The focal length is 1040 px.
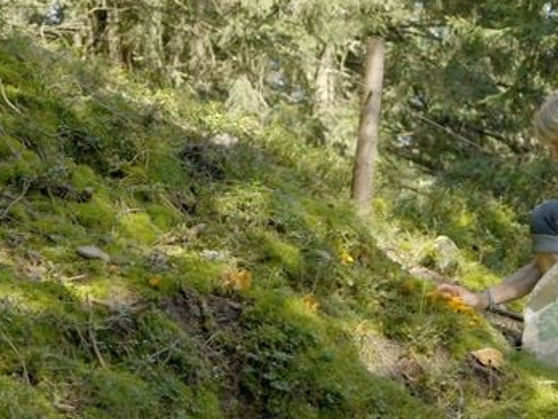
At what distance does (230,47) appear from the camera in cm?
1431

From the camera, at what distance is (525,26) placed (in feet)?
38.9

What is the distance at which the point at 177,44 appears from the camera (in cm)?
1429

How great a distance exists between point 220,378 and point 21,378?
0.92m

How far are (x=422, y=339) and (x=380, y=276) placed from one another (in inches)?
27.5

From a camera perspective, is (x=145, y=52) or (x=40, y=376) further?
(x=145, y=52)

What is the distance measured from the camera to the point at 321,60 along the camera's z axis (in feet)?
48.7

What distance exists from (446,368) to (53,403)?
7.23 ft

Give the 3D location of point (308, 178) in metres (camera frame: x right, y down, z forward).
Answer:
(0.22, -0.23, 7.77)

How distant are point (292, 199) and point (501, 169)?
20.4 ft

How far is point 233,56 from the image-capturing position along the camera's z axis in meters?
14.5

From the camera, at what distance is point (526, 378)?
5.24m

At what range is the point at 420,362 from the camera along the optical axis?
519cm

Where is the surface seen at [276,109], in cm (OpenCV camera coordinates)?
(-3, -137, 1449)

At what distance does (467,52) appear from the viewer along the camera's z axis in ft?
46.8

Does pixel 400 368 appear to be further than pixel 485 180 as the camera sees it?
No

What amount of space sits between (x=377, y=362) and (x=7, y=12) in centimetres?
788

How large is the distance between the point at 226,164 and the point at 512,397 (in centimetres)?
252

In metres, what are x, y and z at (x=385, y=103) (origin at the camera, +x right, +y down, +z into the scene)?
(1.61, -1.60, 15.74)

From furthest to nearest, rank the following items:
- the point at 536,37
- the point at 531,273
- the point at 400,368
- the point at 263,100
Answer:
the point at 263,100
the point at 536,37
the point at 531,273
the point at 400,368

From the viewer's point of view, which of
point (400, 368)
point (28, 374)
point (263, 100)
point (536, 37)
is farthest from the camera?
point (263, 100)

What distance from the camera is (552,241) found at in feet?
19.2
